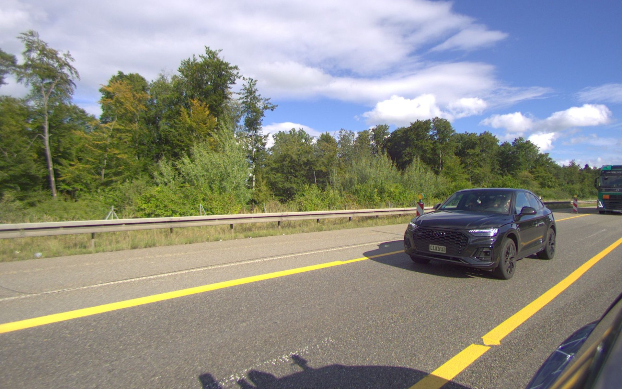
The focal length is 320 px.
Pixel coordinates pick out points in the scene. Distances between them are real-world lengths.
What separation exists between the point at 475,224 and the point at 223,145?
26.8 metres

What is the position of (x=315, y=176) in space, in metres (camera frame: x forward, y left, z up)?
(65.21, -1.77, 2.84)

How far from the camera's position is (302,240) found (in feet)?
32.5

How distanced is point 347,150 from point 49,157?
5212 centimetres

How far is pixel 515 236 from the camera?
609cm

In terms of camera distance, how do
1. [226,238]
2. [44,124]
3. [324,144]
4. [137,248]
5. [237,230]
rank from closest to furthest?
[137,248], [226,238], [237,230], [44,124], [324,144]

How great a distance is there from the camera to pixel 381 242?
31.7 ft

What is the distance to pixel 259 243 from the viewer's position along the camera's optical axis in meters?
9.12

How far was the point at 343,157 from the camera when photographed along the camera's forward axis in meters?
61.5

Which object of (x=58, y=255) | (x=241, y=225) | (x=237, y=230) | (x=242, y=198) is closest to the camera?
(x=58, y=255)

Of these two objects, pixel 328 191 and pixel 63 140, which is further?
pixel 63 140

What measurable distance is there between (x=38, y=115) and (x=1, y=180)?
1693cm

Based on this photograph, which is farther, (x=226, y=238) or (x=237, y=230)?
(x=237, y=230)

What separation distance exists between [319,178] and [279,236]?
172 feet

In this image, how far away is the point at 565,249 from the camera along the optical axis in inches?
343

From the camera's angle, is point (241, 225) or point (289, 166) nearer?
point (241, 225)

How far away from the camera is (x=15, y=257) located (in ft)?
23.5

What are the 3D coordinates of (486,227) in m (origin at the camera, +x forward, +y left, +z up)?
(5.69, -3.17, -0.63)

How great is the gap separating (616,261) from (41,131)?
177 feet

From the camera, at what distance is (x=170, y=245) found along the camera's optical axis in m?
8.73

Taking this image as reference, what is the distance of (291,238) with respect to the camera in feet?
33.6

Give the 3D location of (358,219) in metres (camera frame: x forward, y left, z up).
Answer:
(15.65, -2.52, -1.34)

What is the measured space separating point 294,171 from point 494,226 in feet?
162
